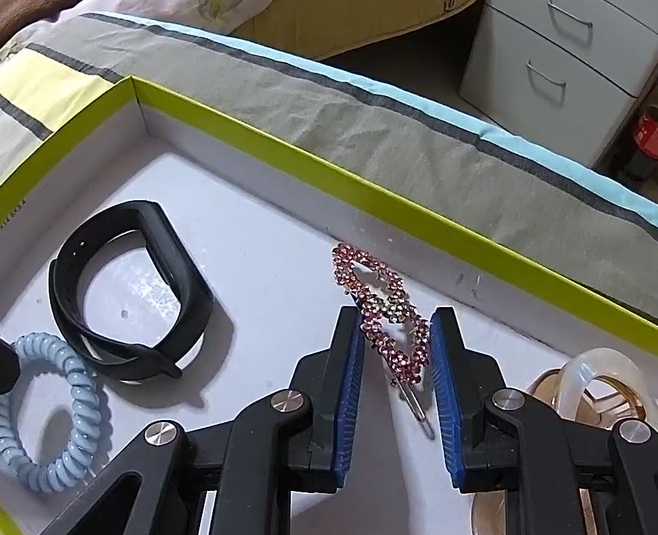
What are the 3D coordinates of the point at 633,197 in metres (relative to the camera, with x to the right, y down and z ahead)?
(0.150, -0.031, 0.164)

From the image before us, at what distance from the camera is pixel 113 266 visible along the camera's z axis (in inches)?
5.66

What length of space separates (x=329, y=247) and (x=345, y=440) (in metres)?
0.082

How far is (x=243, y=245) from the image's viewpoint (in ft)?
0.489

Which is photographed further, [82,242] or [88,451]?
[82,242]

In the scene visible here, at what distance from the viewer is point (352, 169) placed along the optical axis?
0.169 metres

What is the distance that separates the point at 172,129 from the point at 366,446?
0.141m

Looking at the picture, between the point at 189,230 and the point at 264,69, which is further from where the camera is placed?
the point at 264,69

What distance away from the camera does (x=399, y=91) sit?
0.632 feet

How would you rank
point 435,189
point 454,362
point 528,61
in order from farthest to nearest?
point 528,61, point 435,189, point 454,362

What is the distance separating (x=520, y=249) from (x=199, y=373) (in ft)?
0.410

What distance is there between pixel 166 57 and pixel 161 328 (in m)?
0.164

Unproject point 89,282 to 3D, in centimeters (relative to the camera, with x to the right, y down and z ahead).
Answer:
(-9.2, 0.8, 14.0)

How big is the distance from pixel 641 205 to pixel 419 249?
0.129 metres

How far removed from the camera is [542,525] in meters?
0.048

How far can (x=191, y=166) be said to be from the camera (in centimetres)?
16.7

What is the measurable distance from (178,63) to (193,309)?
159mm

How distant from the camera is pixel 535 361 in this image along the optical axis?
128mm

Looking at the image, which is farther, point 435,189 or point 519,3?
point 519,3

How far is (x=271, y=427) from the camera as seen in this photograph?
0.076 m

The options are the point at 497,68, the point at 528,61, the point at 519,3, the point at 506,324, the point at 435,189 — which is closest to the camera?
the point at 506,324

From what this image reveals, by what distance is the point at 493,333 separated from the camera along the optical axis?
0.133 metres

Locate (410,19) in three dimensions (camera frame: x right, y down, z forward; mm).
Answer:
(142, -462, 670)
